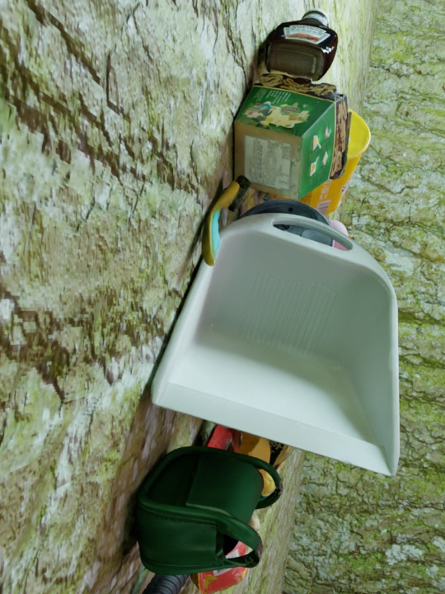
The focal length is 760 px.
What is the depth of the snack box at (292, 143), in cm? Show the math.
Edges: (285, 74), (285, 198)
True size ≈ 13.7 cm
Size in the image = 198 − 74 = 124 px
Depth = focal length × true size ÷ size in the image = 760 × 13.7 ÷ 124 = 84.0 cm
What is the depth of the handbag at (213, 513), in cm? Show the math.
Edges: (135, 495), (280, 495)
True size ≈ 13.1 cm
Size in the image = 280 − 135 = 145 px
Depth = focal length × true size ÷ size in the image = 760 × 13.1 ÷ 145 = 68.7 cm
